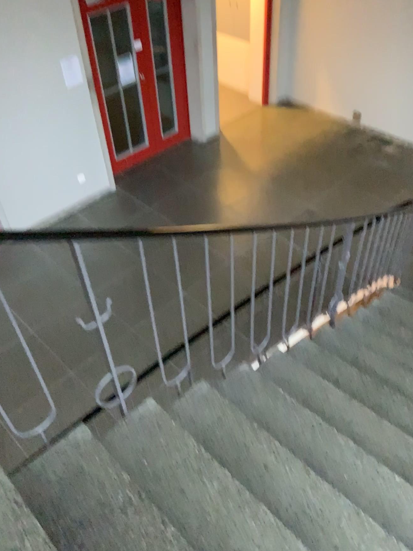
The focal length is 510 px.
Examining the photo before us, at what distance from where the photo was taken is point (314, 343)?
3159 mm

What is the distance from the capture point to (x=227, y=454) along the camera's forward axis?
6.65 feet

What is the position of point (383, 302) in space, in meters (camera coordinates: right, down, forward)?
(1.50, 0.23, 4.25)

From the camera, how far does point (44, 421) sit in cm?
414

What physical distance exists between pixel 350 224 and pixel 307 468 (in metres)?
1.66

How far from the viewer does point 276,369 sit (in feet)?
9.14

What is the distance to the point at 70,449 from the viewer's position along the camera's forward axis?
5.73 feet

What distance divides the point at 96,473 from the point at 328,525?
0.87m

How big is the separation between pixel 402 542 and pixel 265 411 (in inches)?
29.8

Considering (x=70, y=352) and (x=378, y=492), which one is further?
(x=70, y=352)

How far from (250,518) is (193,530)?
0.20m

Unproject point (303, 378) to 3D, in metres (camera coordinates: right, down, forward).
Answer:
(0.52, 0.56, 2.74)

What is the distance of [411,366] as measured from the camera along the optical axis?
10.7ft

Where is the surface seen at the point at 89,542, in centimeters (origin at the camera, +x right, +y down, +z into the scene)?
(-35, 80, 152)

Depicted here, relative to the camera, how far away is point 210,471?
1849 mm

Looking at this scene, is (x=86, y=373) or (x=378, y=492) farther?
(x=86, y=373)

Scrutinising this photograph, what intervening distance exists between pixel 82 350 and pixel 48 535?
124 inches

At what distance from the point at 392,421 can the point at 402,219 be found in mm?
2102

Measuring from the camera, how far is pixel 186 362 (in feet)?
7.42

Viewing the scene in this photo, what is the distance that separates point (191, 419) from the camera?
7.15ft
